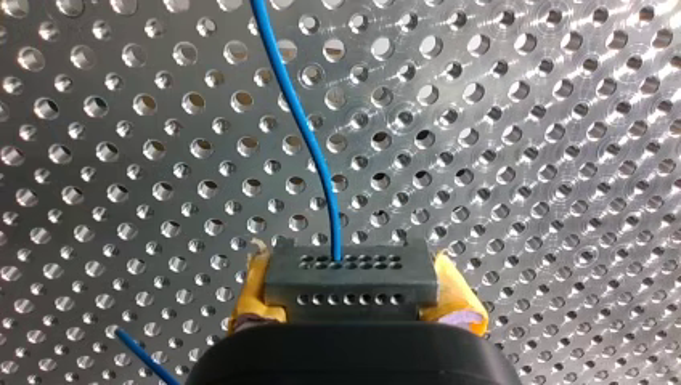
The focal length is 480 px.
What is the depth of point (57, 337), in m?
0.257
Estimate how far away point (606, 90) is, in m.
0.219
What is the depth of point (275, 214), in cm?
23.3
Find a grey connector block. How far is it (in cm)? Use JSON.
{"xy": [375, 286], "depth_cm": 11.4}
